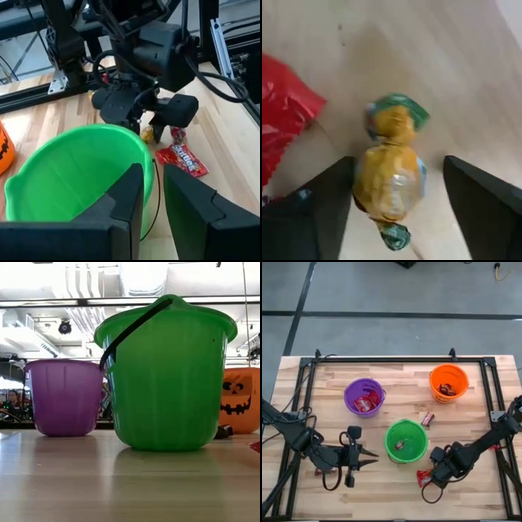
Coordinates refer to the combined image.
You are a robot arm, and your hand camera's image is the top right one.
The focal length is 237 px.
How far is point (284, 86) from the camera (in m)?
0.090
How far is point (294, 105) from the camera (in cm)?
9.2
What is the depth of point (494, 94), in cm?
10.2
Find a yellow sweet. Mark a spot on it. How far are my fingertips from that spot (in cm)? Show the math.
Where the fingertips would meet: pixel (405, 168), depth ~ 10.9 cm
Yellow sweet: pixel (391, 168), depth ~ 8.3 cm
Ahead = object depth - fingertip depth = 8.3 - 10.9 = -2.6 cm
Right of the fingertips ~ -0.8 cm
Down from the fingertips ~ -0.5 cm
Straight-line distance = sqrt(ahead**2 + right**2 + down**2) = sqrt((-2.6)**2 + (-0.8)**2 + (-0.5)**2) = 2.8 cm
